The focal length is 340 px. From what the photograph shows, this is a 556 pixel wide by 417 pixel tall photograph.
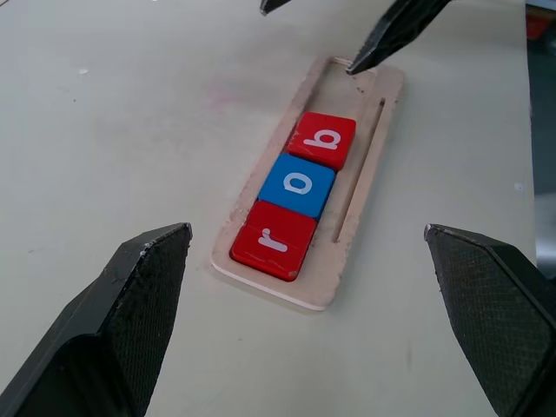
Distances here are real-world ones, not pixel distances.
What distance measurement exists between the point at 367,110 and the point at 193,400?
17.7cm

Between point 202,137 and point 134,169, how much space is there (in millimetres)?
42

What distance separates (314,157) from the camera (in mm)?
180

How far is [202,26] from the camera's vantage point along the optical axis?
0.252 meters

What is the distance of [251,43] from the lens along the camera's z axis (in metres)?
0.244

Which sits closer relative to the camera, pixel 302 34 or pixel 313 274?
pixel 313 274

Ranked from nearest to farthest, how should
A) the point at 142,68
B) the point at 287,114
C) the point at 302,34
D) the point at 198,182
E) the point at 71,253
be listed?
the point at 71,253, the point at 198,182, the point at 287,114, the point at 142,68, the point at 302,34

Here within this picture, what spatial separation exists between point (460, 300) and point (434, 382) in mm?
74

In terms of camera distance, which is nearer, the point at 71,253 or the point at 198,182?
the point at 71,253

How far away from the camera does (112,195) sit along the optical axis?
0.580 feet

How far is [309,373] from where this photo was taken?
0.451ft

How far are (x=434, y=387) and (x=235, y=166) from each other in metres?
0.139

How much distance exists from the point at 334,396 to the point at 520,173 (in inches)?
6.48

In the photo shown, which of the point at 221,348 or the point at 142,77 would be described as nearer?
the point at 221,348

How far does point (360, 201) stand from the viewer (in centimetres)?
17.5

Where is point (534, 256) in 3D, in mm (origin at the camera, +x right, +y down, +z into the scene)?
(129, 24, 169)

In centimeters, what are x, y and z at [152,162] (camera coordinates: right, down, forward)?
(-6.9, -2.6, 18.8)

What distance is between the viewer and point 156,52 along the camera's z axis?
0.235 meters

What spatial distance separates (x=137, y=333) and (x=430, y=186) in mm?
168

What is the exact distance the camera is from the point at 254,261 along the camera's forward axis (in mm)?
150

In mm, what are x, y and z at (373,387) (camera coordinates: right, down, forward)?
(39, 72, 136)

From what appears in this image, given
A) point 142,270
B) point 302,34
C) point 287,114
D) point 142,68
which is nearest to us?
point 142,270

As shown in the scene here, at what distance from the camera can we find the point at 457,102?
222 millimetres
